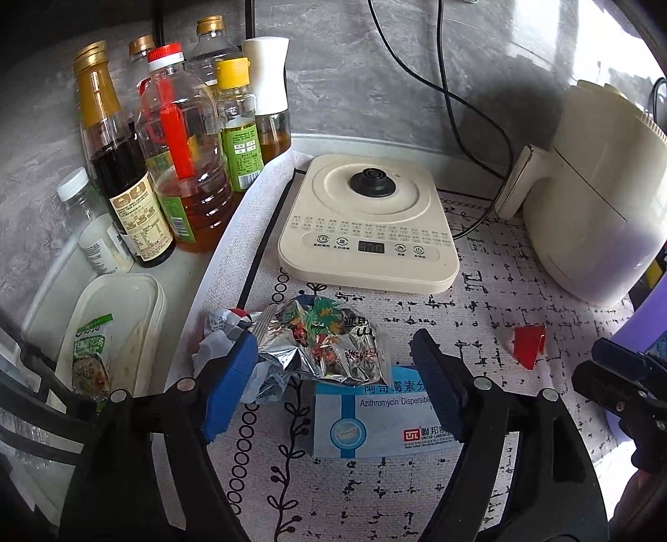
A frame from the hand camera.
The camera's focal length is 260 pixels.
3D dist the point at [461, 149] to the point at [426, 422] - 359 millimeters
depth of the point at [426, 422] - 135 millimeters
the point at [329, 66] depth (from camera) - 267 millimeters
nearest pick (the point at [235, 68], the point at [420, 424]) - The point at [420, 424]
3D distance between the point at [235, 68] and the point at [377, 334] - 276 millimeters
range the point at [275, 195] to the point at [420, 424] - 290 millimeters
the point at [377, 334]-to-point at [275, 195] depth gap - 135 millimeters
